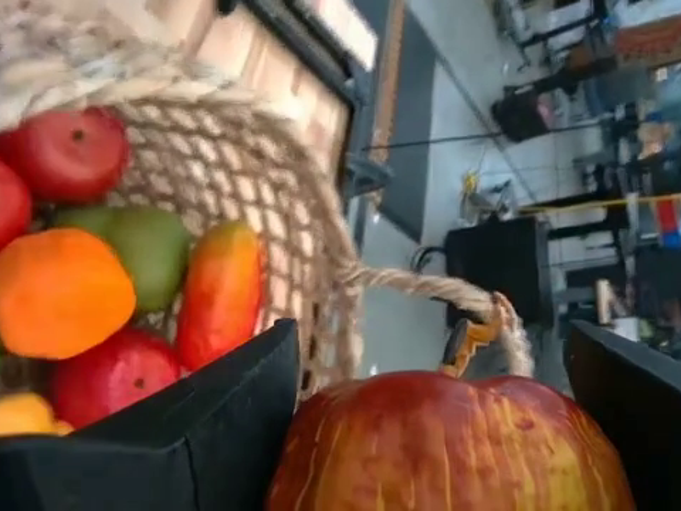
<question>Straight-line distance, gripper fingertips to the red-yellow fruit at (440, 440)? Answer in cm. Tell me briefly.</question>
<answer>The gap from the gripper tips to the red-yellow fruit at (440, 440) is around 4.1 centimetres.</answer>
